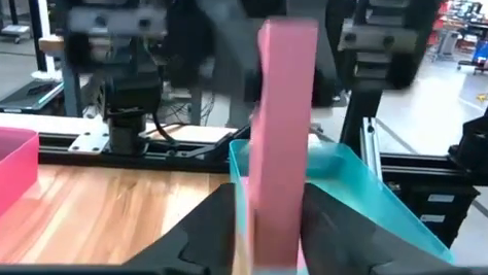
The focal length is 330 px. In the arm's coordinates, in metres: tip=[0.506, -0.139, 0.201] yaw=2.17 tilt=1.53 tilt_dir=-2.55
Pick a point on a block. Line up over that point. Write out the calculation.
Block: at (278, 232)
Where the gripper would land: (269, 200)
Gap right in the image: about 0.001 m
Gap up in the image: about -0.016 m
Image right, in the arm's axes = (cos(yaw), sin(yaw)) = (cos(2.17), sin(2.17)) = (-0.564, 0.826)
Image up, in the arm's axes = (-sin(yaw), cos(yaw)) = (-0.826, -0.564)
Move = gap right * image right + gap up * image up = 0.001 * (-0.564, 0.826) + (-0.016) * (-0.826, -0.564) = (0.013, 0.010) m
New position = tip + move = (0.506, -0.139) + (0.013, 0.010) = (0.519, -0.129) m
Distance to move = sqrt(0.013^2 + 0.010^2) = 0.016 m
Lined up before the move (within 0.02 m)? 0.016 < 0.02, so yes
